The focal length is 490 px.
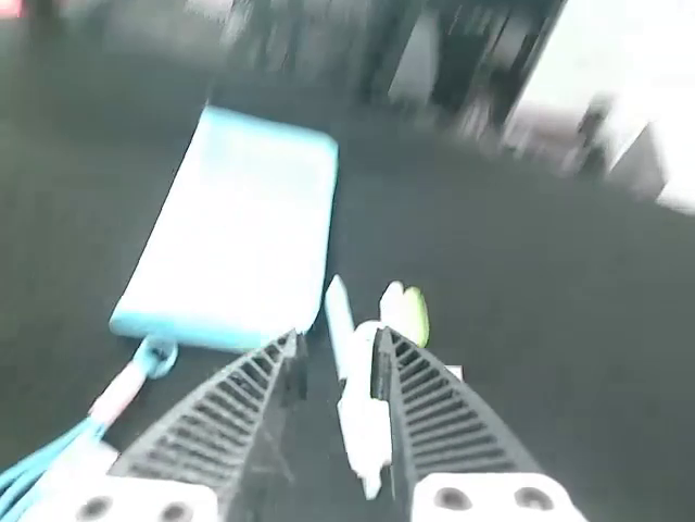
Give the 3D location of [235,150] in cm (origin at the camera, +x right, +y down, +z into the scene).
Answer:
(-11.3, -10.3, 45.5)

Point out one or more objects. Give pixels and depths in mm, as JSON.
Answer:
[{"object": "white pen", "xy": [337, 309], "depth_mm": 362}]

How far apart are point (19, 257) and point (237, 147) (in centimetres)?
19.7

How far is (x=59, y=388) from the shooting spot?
0.997 ft

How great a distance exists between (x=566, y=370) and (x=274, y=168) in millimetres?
292

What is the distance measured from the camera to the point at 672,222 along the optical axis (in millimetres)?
444

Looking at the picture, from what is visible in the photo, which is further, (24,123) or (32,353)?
(24,123)

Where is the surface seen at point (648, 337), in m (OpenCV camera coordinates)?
(0.216, 0.056, 0.363)

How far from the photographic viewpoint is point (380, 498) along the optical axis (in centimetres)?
28.7

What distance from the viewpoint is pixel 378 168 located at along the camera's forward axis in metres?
0.457

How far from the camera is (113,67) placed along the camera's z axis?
0.520 metres

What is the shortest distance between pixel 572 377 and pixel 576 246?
125 millimetres

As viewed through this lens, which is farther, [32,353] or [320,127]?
[320,127]

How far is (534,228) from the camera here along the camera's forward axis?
424mm

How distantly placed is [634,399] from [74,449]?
0.354m

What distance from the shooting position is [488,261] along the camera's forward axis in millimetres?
396

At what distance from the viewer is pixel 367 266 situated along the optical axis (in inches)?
15.03
